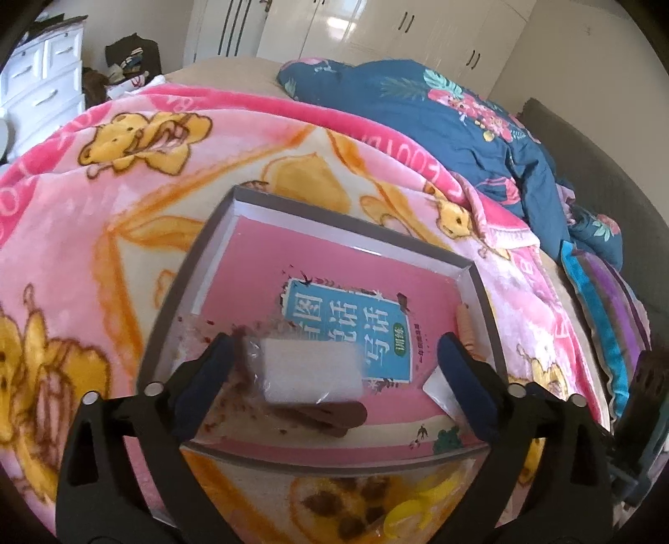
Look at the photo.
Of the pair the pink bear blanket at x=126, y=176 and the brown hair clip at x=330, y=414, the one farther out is the pink bear blanket.
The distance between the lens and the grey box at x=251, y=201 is 10 in.
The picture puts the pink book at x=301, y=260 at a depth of 10 in.
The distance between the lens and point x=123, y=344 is 6 in.
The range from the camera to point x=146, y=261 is 7 in.
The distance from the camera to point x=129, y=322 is 6 in.
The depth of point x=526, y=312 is 13 in.
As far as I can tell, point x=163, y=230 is 8 in from the camera.
